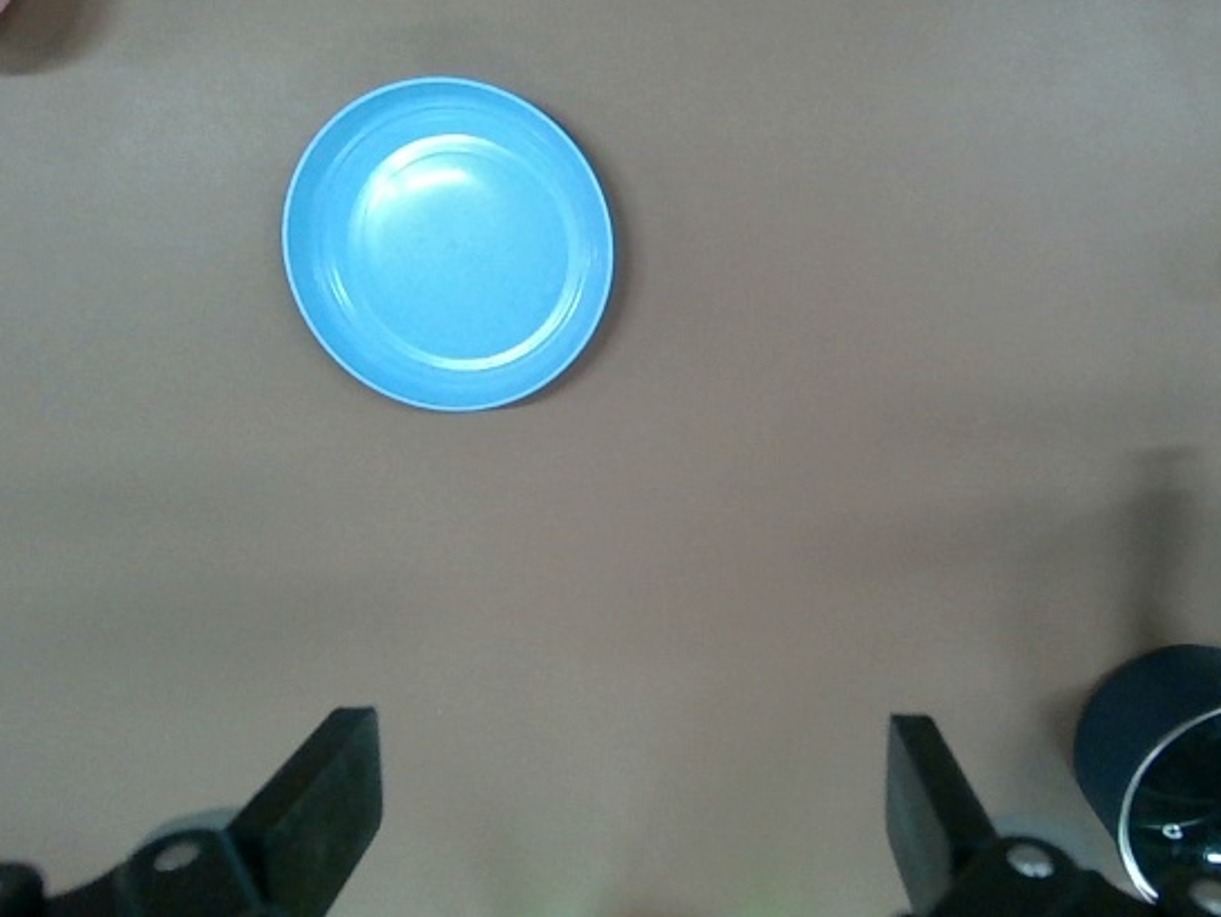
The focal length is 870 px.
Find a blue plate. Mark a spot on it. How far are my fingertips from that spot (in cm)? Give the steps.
Where the fingertips would meet: at (641, 734), depth ≈ 16.4 cm
Blue plate: at (448, 215), depth ≈ 53.8 cm
Forward = object depth - fingertip depth = 53.8 - 16.4 = 37.4 cm
Right of the fingertips ≈ -14.5 cm
Down from the fingertips ≈ -18.7 cm
Total distance = sqrt(forward^2 + right^2 + down^2) = sqrt(37.4^2 + (-14.5)^2 + (-18.7)^2) = 44.3 cm
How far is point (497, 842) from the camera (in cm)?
64.1
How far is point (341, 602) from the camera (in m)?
0.597
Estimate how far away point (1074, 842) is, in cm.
65.2
